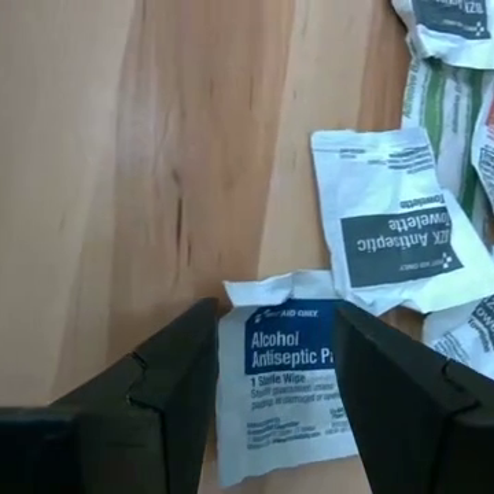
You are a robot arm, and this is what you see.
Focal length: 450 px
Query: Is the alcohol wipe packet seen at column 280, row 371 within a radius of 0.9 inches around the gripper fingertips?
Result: Yes
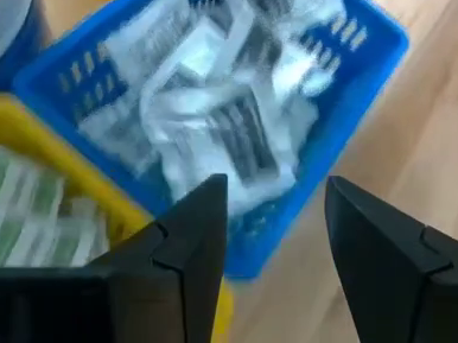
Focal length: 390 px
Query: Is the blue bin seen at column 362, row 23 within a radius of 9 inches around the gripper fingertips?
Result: Yes
